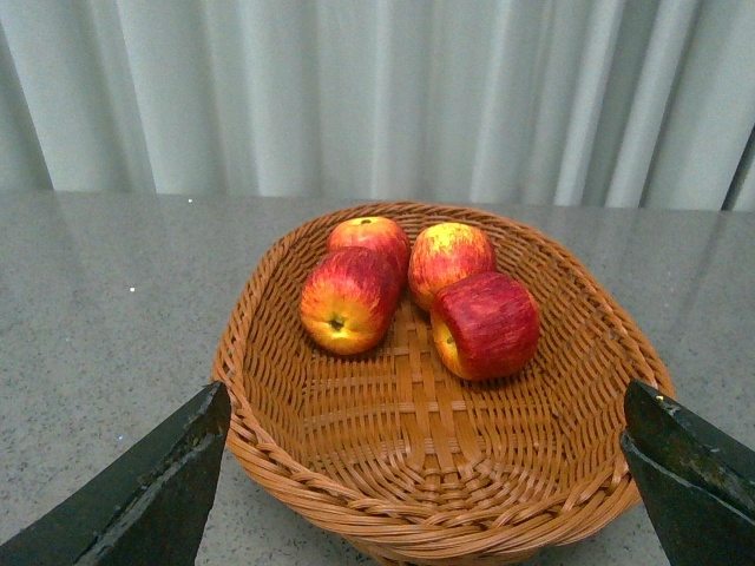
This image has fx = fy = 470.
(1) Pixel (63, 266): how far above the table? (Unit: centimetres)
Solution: approx. 0.0cm
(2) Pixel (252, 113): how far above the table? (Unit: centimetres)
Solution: approx. 11.2cm
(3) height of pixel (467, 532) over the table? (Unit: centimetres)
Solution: approx. 6.8cm
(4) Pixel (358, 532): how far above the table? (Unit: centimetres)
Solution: approx. 6.7cm
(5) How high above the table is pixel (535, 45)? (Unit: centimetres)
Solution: approx. 20.1cm
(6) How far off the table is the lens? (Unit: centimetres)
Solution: approx. 22.3cm
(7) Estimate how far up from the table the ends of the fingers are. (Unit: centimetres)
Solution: approx. 15.4cm
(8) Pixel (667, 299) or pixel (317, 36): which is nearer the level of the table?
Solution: pixel (667, 299)
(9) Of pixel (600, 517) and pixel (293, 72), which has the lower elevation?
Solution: pixel (600, 517)
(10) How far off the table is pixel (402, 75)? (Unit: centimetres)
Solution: approx. 16.3cm
